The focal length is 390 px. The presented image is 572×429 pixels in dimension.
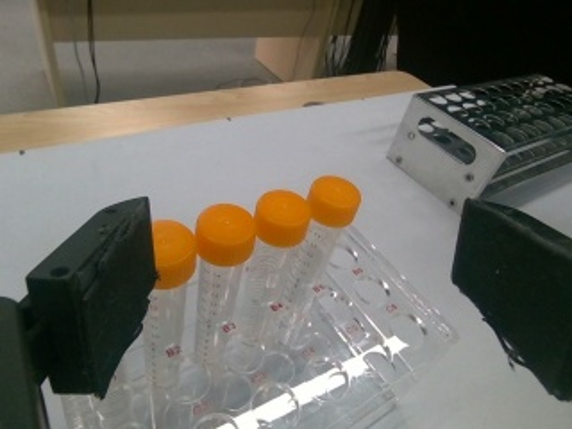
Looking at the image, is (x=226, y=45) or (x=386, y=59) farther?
(x=226, y=45)

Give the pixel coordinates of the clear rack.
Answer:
[385, 329]

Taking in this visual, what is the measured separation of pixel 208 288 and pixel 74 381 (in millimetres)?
76

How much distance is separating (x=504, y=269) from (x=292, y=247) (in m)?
0.07

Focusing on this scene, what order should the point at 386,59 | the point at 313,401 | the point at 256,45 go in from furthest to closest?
the point at 256,45 → the point at 386,59 → the point at 313,401

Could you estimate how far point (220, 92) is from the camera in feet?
1.65

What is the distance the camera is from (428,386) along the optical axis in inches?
9.22

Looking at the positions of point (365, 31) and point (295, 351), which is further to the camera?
point (365, 31)

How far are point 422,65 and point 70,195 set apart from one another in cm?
141.7

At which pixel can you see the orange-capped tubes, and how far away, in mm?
(224, 283), 138 mm

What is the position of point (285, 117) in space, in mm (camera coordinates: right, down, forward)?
(-2, -112, 445)

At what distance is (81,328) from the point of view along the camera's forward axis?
6.3 cm

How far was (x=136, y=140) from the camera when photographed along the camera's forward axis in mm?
358

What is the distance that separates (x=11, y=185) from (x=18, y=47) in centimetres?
219.6

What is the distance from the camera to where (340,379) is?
0.509 feet

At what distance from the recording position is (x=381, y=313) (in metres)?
0.18

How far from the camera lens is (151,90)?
183.5cm

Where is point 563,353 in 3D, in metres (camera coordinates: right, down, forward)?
(0.051, 0.025, 0.073)

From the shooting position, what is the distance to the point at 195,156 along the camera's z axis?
1.170 ft
